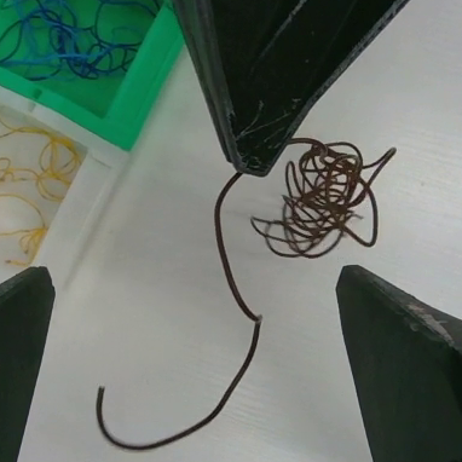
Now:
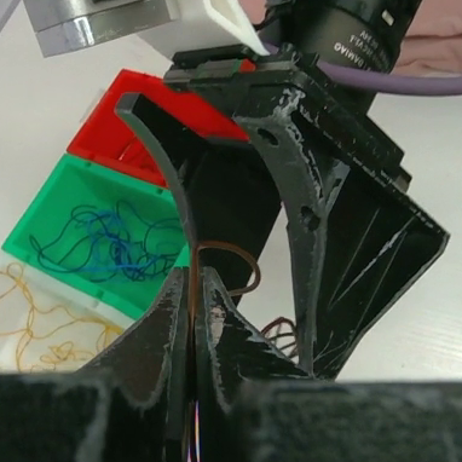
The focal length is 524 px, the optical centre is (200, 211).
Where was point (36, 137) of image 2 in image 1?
out of view
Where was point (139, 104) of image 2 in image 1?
moved
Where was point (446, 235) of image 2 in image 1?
moved
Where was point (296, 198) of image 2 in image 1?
moved
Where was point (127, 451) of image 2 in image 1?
on the gripper
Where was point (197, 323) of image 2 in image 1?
on the gripper
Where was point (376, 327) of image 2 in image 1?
[394, 137]
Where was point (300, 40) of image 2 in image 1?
moved
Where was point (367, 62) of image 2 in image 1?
moved
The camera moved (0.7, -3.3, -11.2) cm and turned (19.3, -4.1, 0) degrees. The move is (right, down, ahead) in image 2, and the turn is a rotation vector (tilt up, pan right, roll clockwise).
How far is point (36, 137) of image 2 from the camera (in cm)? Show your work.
In image 1: out of view, so can't triangulate
Estimated depth ~ 68.0 cm
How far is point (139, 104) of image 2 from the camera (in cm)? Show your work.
In image 1: it moved, so can't triangulate
Estimated depth ~ 22.4 cm
